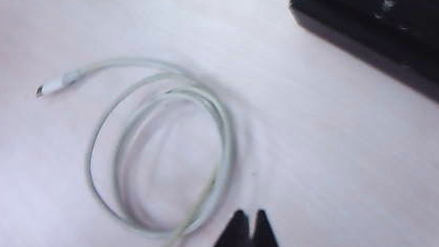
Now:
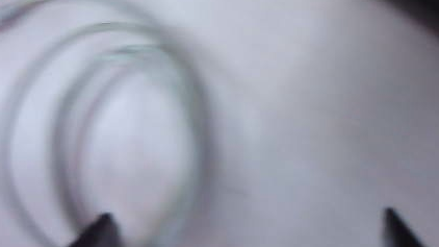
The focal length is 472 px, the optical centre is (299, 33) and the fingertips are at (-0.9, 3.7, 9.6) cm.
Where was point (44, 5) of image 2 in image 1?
[101, 71]
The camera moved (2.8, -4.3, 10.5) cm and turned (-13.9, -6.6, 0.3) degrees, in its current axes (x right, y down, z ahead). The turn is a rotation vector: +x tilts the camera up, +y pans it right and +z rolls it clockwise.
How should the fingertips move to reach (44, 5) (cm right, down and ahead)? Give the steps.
Match in image 1: (101, 71)
Lens distortion: small
Corrected for the turn = (101, 71) rotated by (13.9, 6.6, -0.3) degrees = (161, -43)
Shift in x = 161 - 44 = 117 px
Pixels from centre = 161 - 299 = -138 px
Depth = (focal length × move right - pixels from centre × move ahead) / shift = (472 × 2.8 - (-138) × 10.5) / 117 = (1321.6 - (-1449)) / 117 = 2770.6 / 117 = 23.7 cm
Right of the camera = (x - centre x) × depth / focal length = (44 - 299) × 23.7 / 472 = -12.8 cm
Down from the camera = (y - centre y) × depth / focal length = (5 - 33) × 23.7 / 472 = -1.4 cm
Offset = (right, down, depth) - fingertips = (-12.8, -1.4, 23.7) - (-0.9, 3.7, 9.6) = (-11.9, -5.1, 14.1) cm
Is that point where the fingertips would close? no
